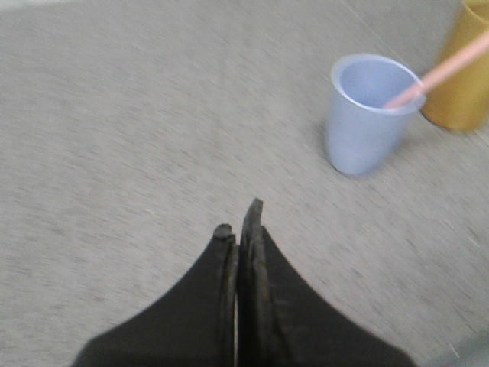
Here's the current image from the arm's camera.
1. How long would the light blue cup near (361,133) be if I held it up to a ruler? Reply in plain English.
At its longest, the light blue cup near (361,133) measures roughly 4.5 inches.
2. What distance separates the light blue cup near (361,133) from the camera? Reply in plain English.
From the look of it, the light blue cup near (361,133) is 13.6 inches from the camera.
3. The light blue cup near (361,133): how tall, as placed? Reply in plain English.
In this pose, the height of the light blue cup near (361,133) is 4.3 inches.
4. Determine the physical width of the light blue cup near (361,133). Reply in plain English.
A gripper closing on the light blue cup near (361,133) needs an opening of about 2.7 inches.
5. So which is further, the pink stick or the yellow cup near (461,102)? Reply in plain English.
Out of the pink stick and the yellow cup near (461,102), the one further from the camera is the yellow cup.
